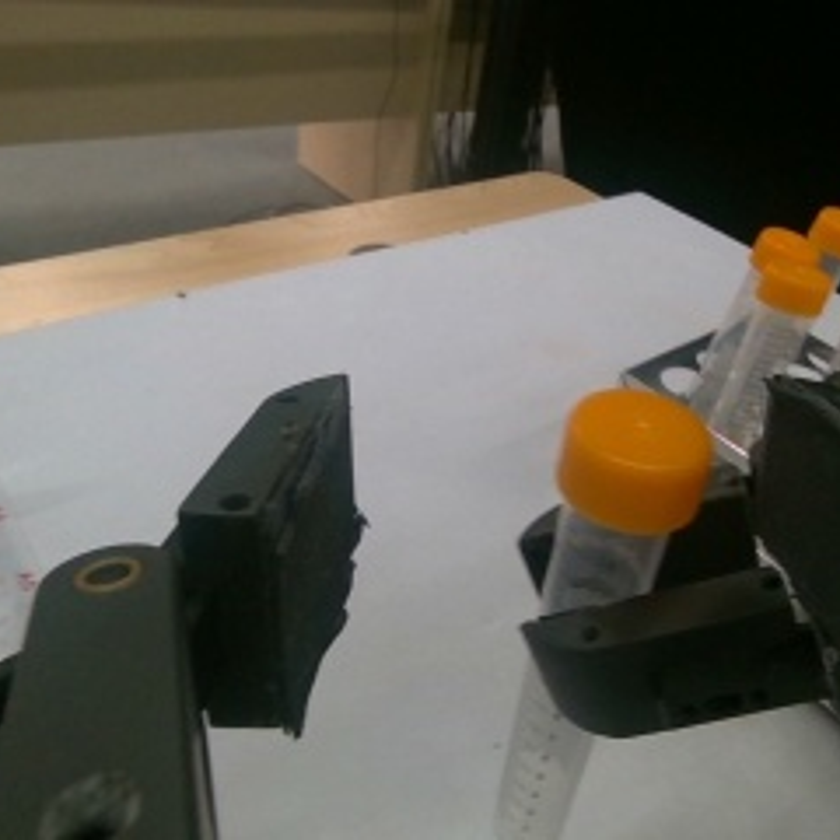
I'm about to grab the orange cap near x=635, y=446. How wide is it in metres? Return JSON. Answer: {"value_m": 0.020}
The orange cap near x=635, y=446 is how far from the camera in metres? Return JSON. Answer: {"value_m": 0.109}
